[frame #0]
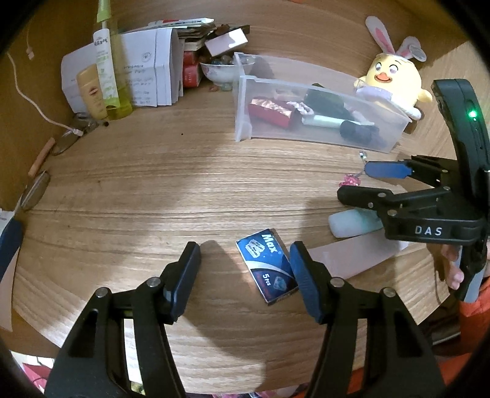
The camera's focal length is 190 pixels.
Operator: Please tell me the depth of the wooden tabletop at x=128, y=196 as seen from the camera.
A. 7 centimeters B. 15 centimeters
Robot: B. 15 centimeters
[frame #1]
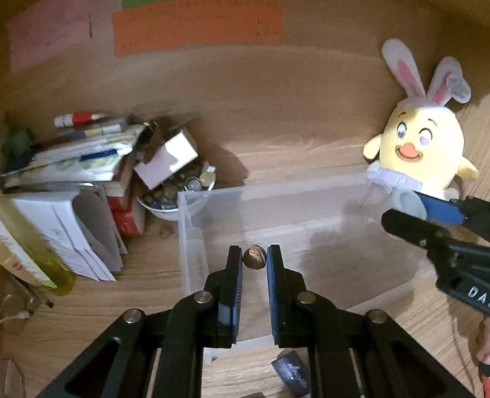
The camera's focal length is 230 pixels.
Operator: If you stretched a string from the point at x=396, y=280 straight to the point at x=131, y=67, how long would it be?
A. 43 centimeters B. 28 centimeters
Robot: A. 43 centimeters
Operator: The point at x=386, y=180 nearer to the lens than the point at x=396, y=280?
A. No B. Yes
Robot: A. No
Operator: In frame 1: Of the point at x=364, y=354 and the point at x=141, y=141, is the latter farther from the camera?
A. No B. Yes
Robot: B. Yes
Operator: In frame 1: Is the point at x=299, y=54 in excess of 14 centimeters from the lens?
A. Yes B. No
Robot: A. Yes
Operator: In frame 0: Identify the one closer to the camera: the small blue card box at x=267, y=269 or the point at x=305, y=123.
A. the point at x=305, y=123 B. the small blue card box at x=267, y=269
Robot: B. the small blue card box at x=267, y=269
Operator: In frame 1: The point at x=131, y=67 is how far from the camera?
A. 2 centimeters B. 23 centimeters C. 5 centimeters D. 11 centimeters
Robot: B. 23 centimeters
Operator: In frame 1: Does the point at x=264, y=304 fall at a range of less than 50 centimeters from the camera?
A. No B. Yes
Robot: B. Yes
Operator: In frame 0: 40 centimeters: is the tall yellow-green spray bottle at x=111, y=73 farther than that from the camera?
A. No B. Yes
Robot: A. No
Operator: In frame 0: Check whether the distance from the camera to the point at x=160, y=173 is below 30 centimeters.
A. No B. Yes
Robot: B. Yes
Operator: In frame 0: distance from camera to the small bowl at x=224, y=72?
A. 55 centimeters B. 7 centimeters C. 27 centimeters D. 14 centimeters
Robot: C. 27 centimeters
